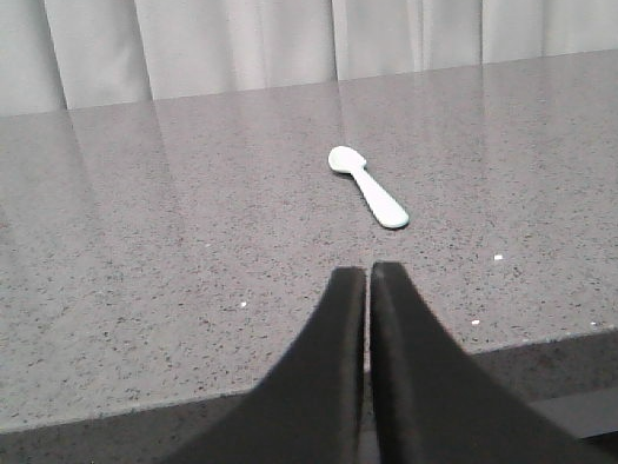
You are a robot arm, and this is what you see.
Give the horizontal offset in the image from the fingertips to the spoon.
left 0.008 meters
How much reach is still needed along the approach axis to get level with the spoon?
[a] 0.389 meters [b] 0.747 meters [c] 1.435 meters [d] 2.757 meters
a
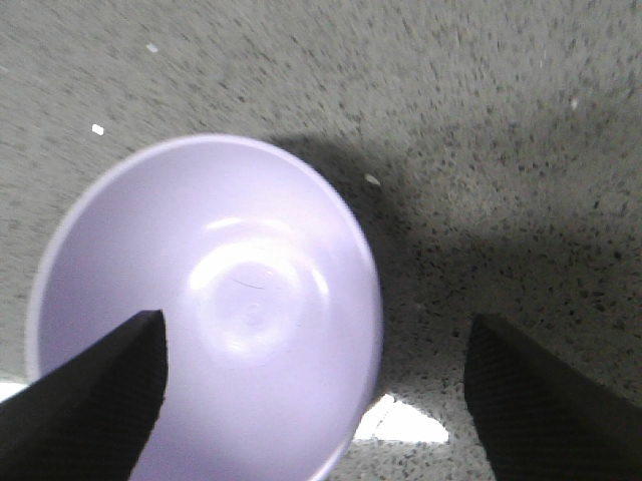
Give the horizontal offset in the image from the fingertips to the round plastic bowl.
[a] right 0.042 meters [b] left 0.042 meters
b
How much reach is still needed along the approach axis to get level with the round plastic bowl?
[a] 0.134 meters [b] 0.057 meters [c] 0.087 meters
c
